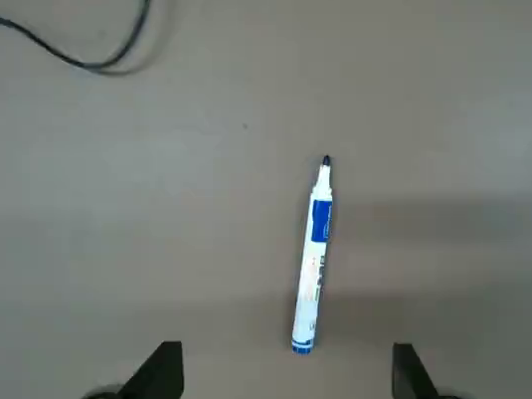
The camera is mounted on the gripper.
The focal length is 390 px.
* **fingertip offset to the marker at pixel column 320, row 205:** Right 14 millimetres, up 51 millimetres, forward 109 millimetres
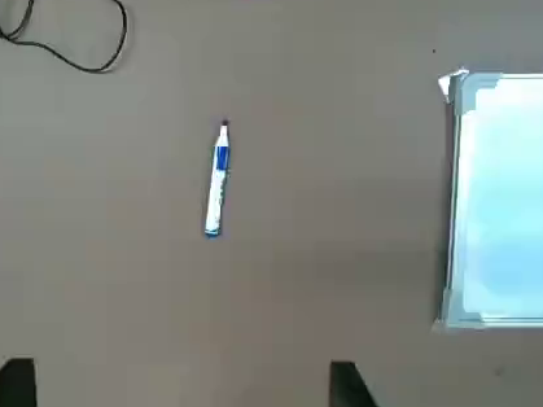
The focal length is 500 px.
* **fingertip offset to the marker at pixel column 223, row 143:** Right 14 millimetres, up 68 millimetres, forward 444 millimetres
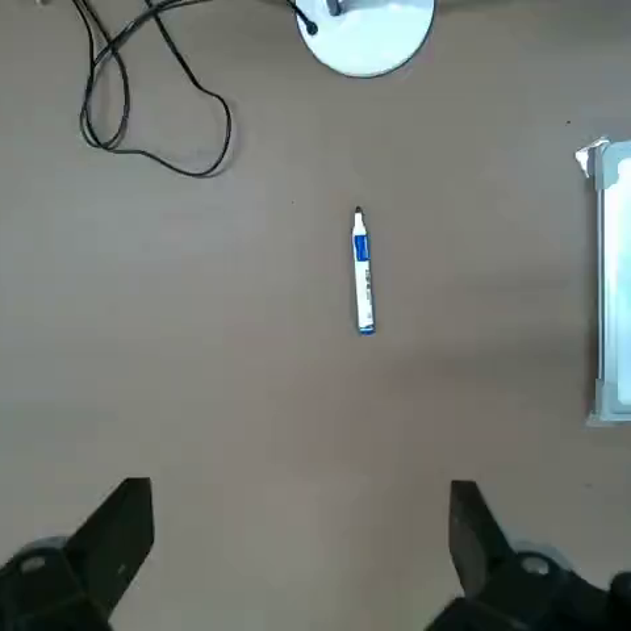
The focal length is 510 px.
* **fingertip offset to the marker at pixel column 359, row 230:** Right 32 millimetres, up 98 millimetres, forward 401 millimetres
